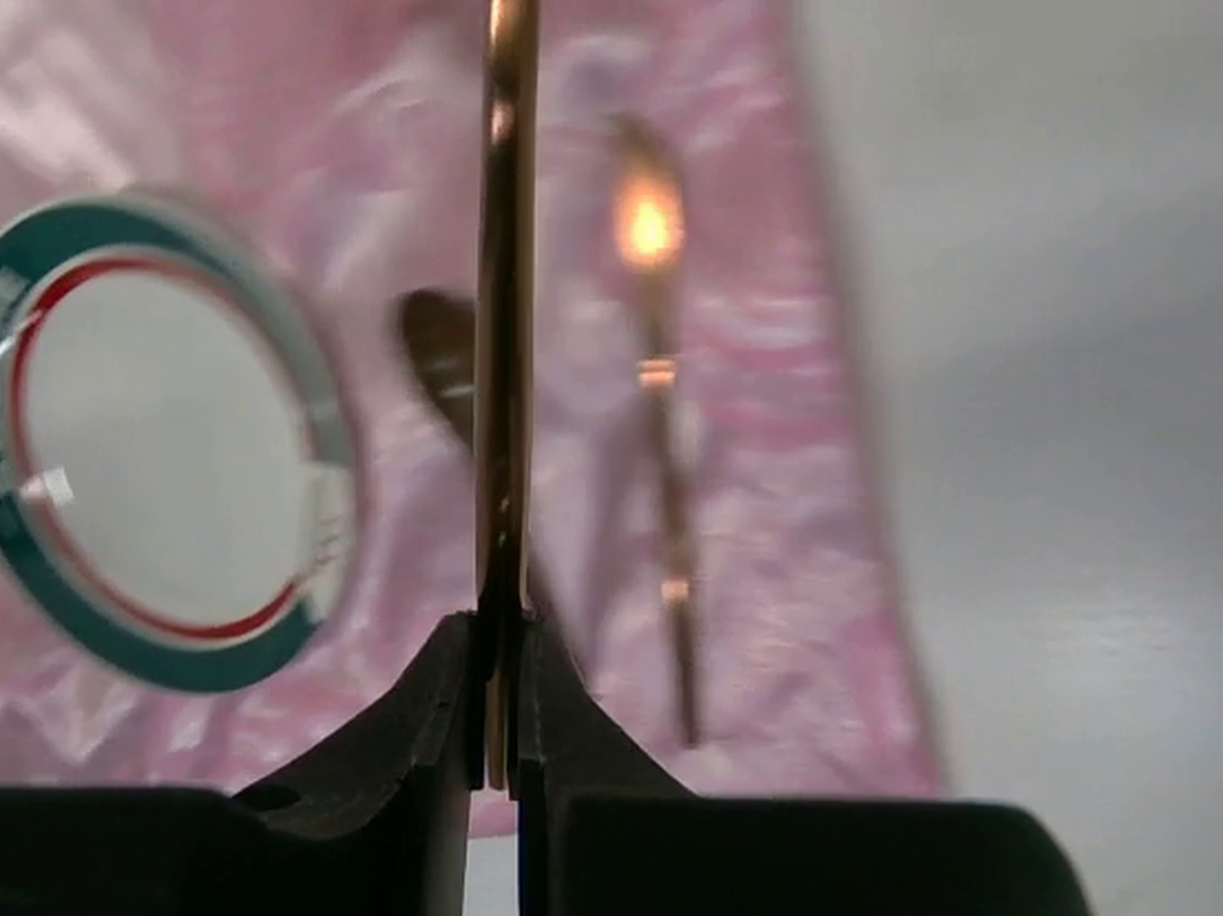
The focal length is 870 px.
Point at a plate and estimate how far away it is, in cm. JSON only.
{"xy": [153, 432], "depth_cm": 34.9}
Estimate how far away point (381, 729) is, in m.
0.094
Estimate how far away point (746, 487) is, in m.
0.273
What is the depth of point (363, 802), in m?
0.073
